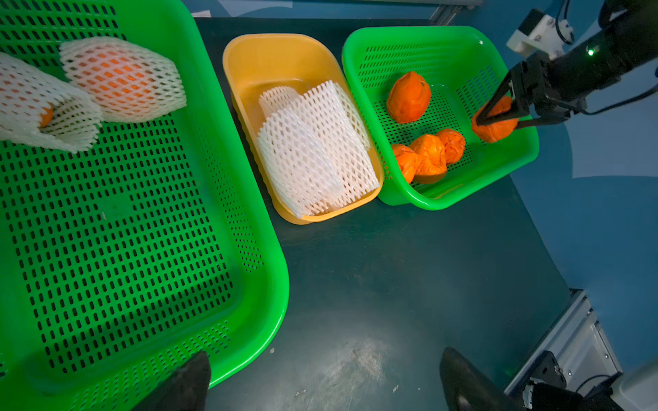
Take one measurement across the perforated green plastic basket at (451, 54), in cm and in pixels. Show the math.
Real span ≈ 26.9 cm
Edge pixels: (419, 26), (466, 196)
Span in pixels = √((466 − 419)² + (196 − 26)²) = 176 px
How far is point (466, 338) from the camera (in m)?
0.395
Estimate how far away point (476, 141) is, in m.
0.501
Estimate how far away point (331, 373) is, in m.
0.302
